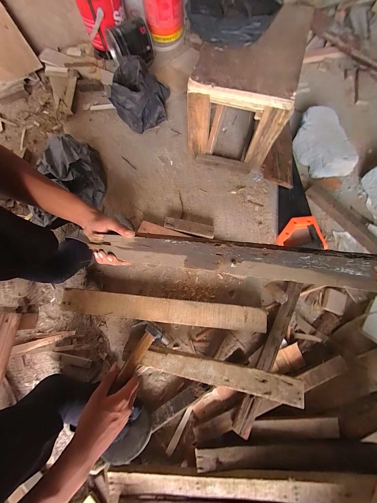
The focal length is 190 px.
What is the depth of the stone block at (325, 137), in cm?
56.6
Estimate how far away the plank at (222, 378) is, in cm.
38.9
